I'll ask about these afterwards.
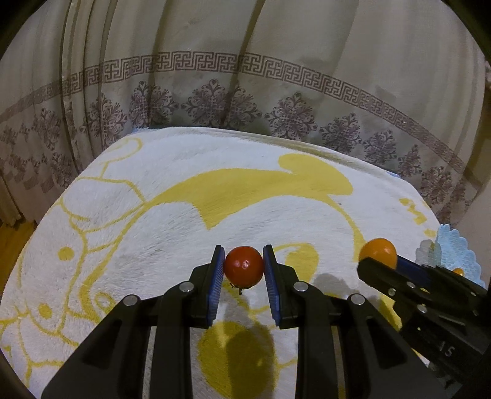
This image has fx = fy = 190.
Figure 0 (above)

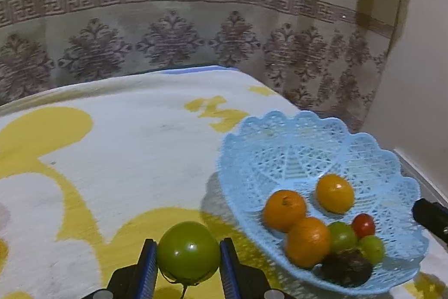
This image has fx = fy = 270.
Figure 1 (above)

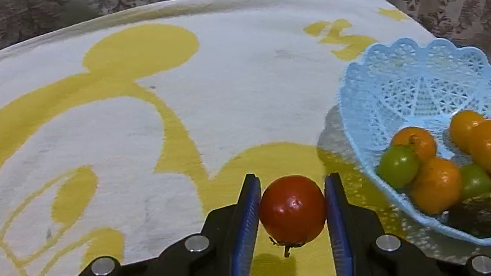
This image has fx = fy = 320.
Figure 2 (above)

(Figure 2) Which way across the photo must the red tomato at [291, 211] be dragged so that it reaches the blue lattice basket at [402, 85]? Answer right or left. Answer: Right
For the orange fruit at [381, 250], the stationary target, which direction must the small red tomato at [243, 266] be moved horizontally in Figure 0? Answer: Right
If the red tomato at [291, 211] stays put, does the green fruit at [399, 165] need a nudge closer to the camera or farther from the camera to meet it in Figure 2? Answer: Closer
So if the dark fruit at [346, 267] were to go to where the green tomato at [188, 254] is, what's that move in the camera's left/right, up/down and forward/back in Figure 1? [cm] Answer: 11.2 cm to the left, 3.0 cm up, 4.6 cm back
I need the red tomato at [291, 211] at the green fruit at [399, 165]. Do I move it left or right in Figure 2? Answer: Right
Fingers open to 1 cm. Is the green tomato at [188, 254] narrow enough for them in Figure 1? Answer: Nope
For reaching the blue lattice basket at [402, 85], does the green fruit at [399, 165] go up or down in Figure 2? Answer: Up
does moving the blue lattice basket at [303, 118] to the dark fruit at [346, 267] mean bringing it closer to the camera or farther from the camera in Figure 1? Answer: Closer
